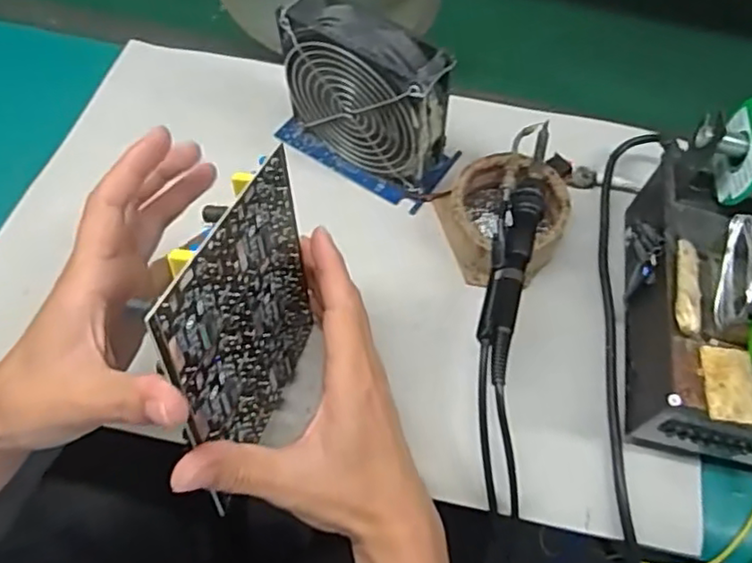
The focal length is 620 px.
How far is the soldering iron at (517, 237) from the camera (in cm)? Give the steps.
Opposite edges: (544, 122), (484, 375)
Real size parallel to the image plane ≈ 17.4 cm
Size in the image = √((544 − 484)² + (375 − 122)²) = 260 px
Depth = focal length × real size / size in the image = 620 × 17.4 / 260 = 41.5 cm
